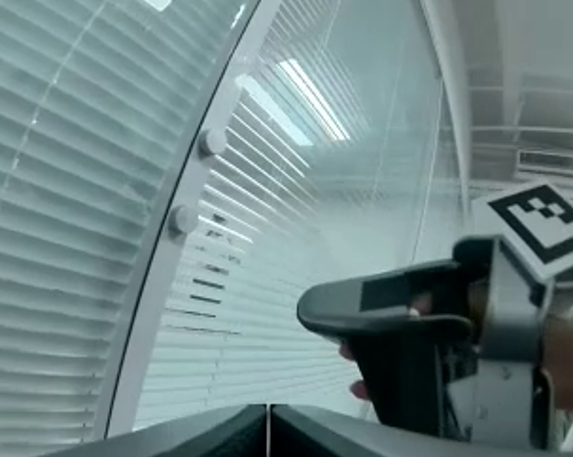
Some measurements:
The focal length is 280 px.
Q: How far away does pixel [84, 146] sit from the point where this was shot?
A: 24.1 centimetres.
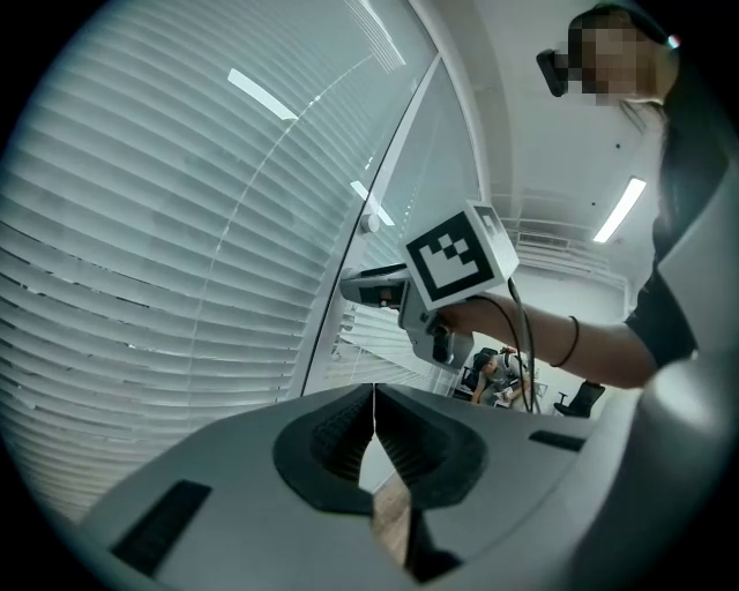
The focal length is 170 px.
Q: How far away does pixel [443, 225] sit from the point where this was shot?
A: 11.3 centimetres.
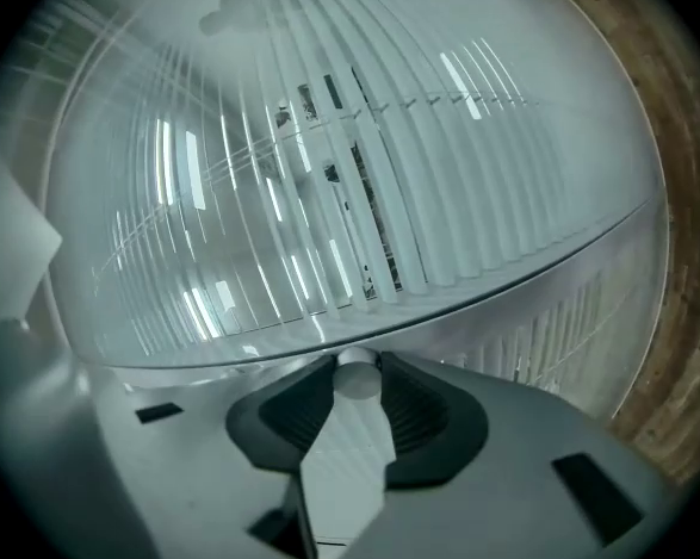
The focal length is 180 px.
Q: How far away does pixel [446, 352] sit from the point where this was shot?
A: 9.9 centimetres.
